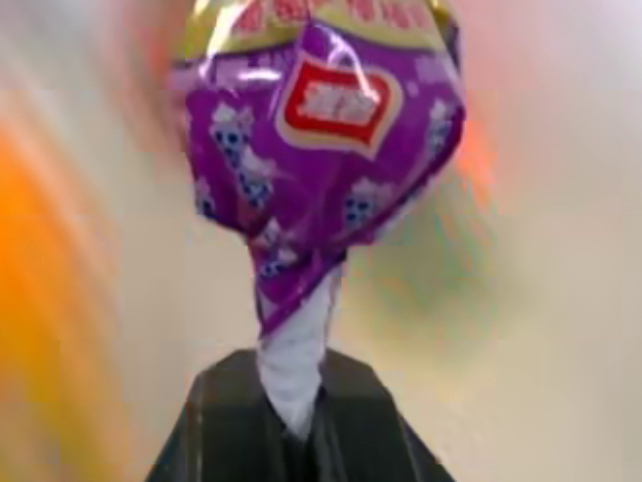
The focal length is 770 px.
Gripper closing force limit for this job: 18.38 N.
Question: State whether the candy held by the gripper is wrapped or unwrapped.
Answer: The candy is still wrapped.

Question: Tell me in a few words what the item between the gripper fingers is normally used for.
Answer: Eating as a sweet treat

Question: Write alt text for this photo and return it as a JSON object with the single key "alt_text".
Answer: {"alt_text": "A lollipop in a shiny purple wrapper held between black gripper fingers against a blurred background."}

Question: What's the camera depth reading for the spot at (276, 375)? A rough figure will do. Use a full sentence.
Answer: Along the camera's viewing axis, the spot at (276, 375) is 8 cm out.

Question: How much distance separates the camera from the purple-wrapped lollipop at (319, 114)? A rough figure will do. Use a full sentence.
Answer: The purple-wrapped lollipop at (319, 114) is at a depth of 7 cm.

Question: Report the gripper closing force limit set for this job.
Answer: The gripper closing force limit is 18.38 N.

